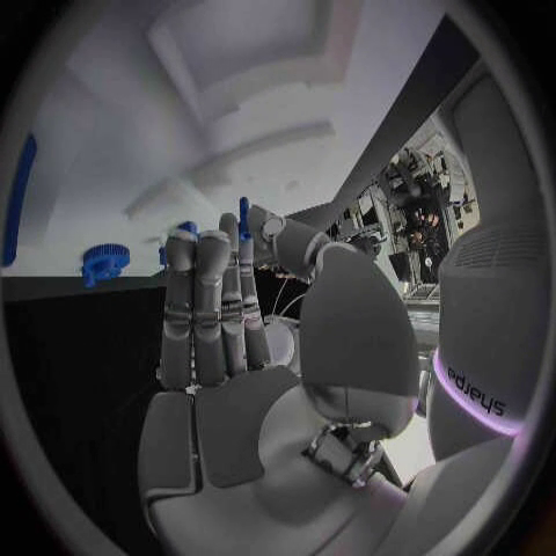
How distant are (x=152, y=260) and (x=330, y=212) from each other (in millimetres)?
357

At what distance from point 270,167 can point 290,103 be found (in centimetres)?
5.3

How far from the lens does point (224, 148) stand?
90 millimetres

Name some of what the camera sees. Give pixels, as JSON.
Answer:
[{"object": "small blue peg", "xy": [244, 216]}]

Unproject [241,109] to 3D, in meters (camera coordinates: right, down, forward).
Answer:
(-0.018, -0.075, 0.066)

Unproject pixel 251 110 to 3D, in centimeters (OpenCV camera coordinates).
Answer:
(-1.2, -7.5, 6.9)

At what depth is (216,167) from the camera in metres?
0.100

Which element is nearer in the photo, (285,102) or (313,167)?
(285,102)

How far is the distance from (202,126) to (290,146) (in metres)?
0.065

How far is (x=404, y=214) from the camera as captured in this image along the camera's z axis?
1905mm

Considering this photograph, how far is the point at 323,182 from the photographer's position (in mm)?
179

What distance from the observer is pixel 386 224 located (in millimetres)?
2434

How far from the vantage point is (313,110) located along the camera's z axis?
0.254ft

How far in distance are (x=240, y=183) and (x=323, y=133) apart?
3.08 inches

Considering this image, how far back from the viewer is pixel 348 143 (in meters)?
0.114

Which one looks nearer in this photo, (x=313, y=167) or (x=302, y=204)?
(x=313, y=167)

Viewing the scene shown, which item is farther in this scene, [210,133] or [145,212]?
[145,212]

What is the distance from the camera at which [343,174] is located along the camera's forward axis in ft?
0.554
